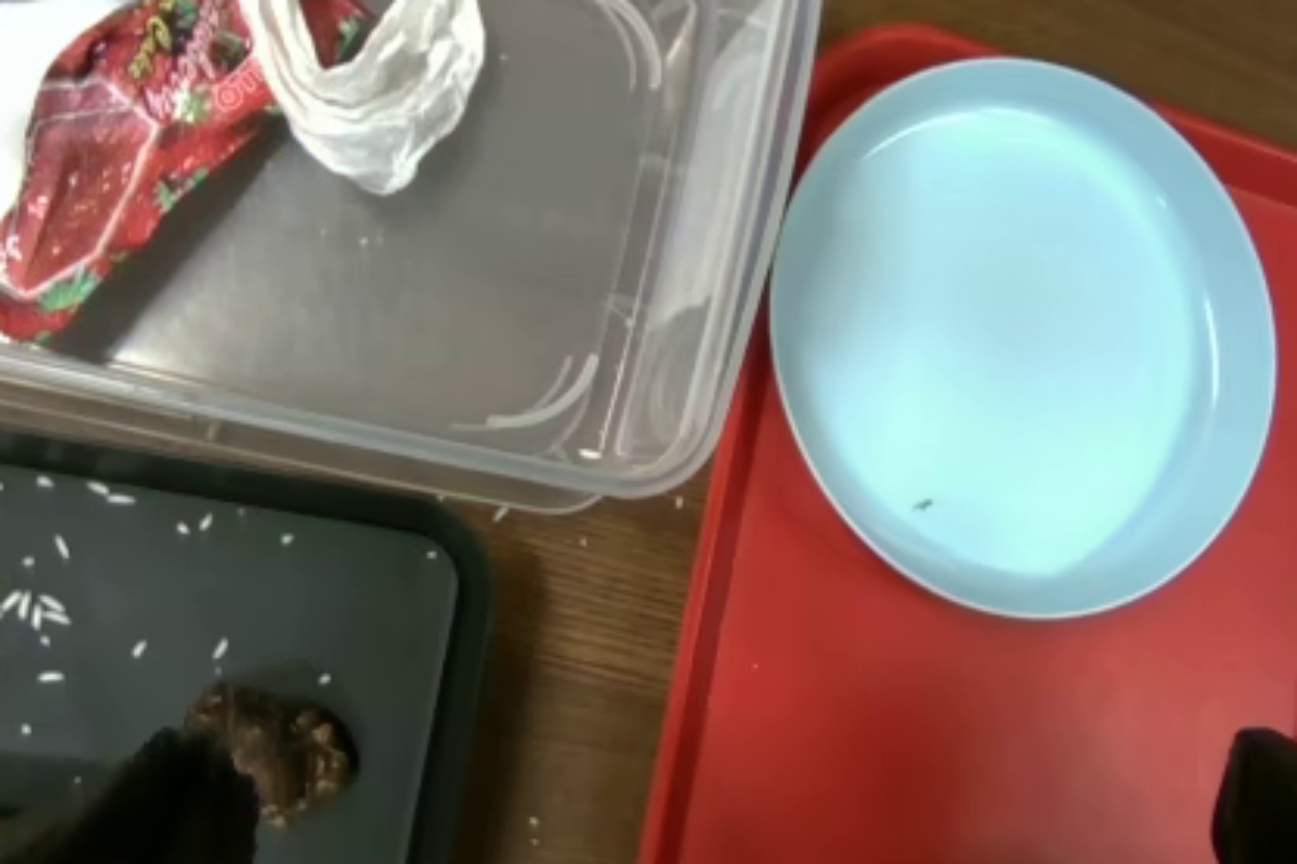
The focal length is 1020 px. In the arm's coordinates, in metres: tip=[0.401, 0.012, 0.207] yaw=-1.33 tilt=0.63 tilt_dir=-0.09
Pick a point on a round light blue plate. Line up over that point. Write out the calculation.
Round light blue plate: pixel (1021, 325)
Going straight down, the gripper lands at: (560, 632)
Error right in the image: about 0.154 m
Error up in the image: about 0.103 m
Image right, in the arm's axes = (cos(yaw), sin(yaw)) = (cos(-1.33), sin(-1.33)) = (0.238, -0.971)
Image up, in the arm's axes = (-sin(yaw), cos(yaw)) = (0.971, 0.238)
Move = error right * image right + error up * image up = 0.154 * (0.238, -0.971) + 0.103 * (0.971, 0.238) = (0.137, -0.125) m
New position = tip + move = (0.401, 0.012) + (0.137, -0.125) = (0.538, -0.113) m
Distance to move = sqrt(0.137^2 + (-0.125)^2) = 0.185 m
Lined up before moving (within 0.02 m)? 0.185 >= 0.02, so no
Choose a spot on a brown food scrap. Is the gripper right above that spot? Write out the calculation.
Brown food scrap: pixel (285, 737)
Going straight down, the gripper lands at: (560, 632)
Error right in the image: about -0.072 m
Error up in the image: about -0.026 m
Image right, in the arm's axes = (cos(yaw), sin(yaw)) = (cos(-1.33), sin(-1.33)) = (0.238, -0.971)
Image up, in the arm's axes = (-sin(yaw), cos(yaw)) = (0.971, 0.238)
Move = error right * image right + error up * image up = -0.072 * (0.238, -0.971) + (-0.026) * (0.971, 0.238) = (-0.042, 0.064) m
New position = tip + move = (0.401, 0.012) + (-0.042, 0.064) = (0.359, 0.076) m
Distance to move = sqrt((-0.042)^2 + 0.064^2) = 0.077 m
Lined up (within 0.02 m)? 0.077 >= 0.02, so no
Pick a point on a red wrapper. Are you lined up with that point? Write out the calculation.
Red wrapper: pixel (154, 104)
Going straight down, the gripper lands at: (560, 632)
Error right in the image: about -0.115 m
Error up in the image: about 0.143 m
Image right, in the arm's axes = (cos(yaw), sin(yaw)) = (cos(-1.33), sin(-1.33)) = (0.238, -0.971)
Image up, in the arm's axes = (-sin(yaw), cos(yaw)) = (0.971, 0.238)
Move = error right * image right + error up * image up = -0.115 * (0.238, -0.971) + 0.143 * (0.971, 0.238) = (0.111, 0.146) m
New position = tip + move = (0.401, 0.012) + (0.111, 0.146) = (0.512, 0.158) m
Distance to move = sqrt(0.111^2 + 0.146^2) = 0.183 m
Lined up (within 0.02 m)? 0.183 >= 0.02, so no
